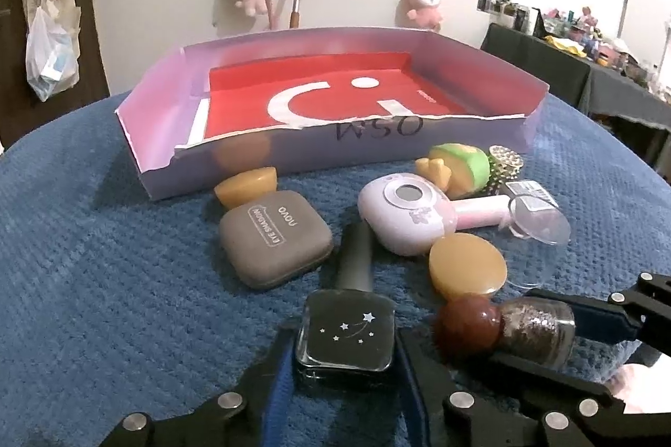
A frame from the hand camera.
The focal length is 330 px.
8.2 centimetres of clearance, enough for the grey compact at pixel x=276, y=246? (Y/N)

Y

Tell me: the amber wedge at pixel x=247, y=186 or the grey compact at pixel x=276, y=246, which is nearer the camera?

the grey compact

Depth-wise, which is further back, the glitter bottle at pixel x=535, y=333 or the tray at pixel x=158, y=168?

the tray

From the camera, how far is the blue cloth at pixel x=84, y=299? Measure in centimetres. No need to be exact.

13 centimetres

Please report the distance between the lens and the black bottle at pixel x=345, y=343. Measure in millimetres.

109 millimetres

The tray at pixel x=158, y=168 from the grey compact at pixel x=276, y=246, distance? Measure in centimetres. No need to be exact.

10 centimetres

